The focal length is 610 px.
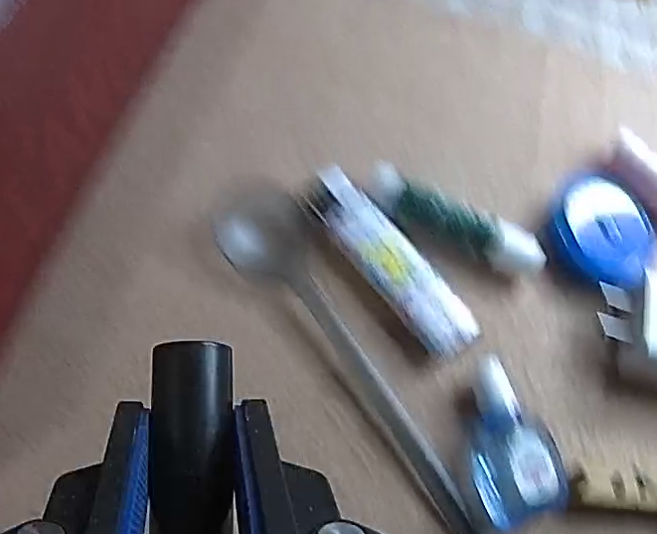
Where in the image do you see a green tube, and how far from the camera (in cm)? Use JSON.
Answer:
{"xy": [466, 223], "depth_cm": 23.5}

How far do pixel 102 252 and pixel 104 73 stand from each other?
0.073m

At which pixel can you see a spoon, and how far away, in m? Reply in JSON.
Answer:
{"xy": [327, 317], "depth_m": 0.224}

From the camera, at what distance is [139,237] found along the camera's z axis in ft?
0.773

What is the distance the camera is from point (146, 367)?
0.695 ft

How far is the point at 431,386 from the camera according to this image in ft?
0.718

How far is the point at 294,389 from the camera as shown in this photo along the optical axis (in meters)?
0.214

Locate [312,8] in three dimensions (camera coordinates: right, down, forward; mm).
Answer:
(-4, -136, 307)

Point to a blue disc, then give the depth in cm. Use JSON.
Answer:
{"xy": [600, 233], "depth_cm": 23.9}

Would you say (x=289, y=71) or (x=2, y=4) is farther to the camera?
(x=289, y=71)

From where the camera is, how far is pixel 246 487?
92 mm

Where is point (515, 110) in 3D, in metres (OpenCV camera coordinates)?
(0.093, -0.074, 0.283)

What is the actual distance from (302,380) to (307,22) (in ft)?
0.613

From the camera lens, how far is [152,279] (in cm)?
22.8

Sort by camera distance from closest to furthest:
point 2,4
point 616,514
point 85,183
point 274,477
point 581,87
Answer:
point 274,477 → point 2,4 → point 616,514 → point 85,183 → point 581,87

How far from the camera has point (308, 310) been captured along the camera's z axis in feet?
0.742

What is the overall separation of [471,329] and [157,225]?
0.129m

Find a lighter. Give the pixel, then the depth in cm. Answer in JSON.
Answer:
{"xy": [397, 272], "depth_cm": 22.6}

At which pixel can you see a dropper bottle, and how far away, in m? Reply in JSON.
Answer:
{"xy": [516, 456], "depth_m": 0.193}

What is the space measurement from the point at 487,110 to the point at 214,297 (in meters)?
0.157

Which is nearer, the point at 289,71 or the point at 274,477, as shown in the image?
the point at 274,477

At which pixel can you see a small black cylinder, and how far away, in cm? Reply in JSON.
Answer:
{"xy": [190, 466], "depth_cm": 10.6}

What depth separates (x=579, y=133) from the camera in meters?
0.281
